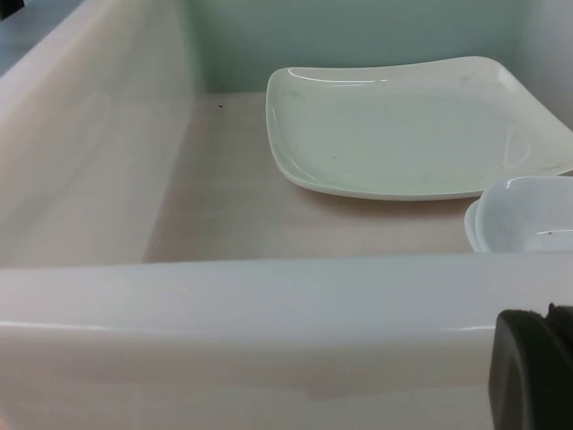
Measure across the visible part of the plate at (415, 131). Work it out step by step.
True span ≈ 23.3 cm
Opposite edges: (269, 139), (560, 122)
Apparent span = √((560 − 269)² + (139 − 122)²) = 291 px
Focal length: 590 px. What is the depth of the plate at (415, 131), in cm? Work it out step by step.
Depth = focal length × true span ÷ apparent span = 590 × 23.3 ÷ 291 = 47.2 cm
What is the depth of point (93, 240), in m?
0.314
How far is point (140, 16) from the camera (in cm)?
41.7
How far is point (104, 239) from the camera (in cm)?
32.8
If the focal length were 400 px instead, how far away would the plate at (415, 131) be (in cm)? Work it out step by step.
Depth = focal length × true span ÷ apparent span = 400 × 23.3 ÷ 291 = 32.0 cm
